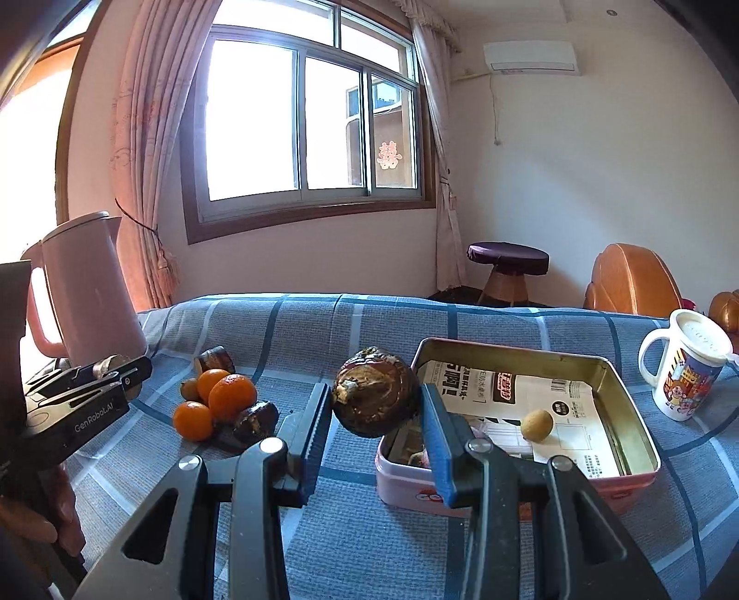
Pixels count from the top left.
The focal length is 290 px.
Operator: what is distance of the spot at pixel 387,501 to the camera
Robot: The camera is 15.4 cm from the spot at pixel 387,501.
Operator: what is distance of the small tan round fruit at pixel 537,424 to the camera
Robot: The camera is 18.5 cm from the small tan round fruit at pixel 537,424.
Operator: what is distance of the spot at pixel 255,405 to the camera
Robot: The camera is 21.0 cm from the spot at pixel 255,405.
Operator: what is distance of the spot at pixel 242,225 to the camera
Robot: The camera is 107.1 cm from the spot at pixel 242,225.
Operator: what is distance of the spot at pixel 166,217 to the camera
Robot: The camera is 80.0 cm from the spot at pixel 166,217.
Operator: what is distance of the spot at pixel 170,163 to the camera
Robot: The camera is 73.6 cm from the spot at pixel 170,163.
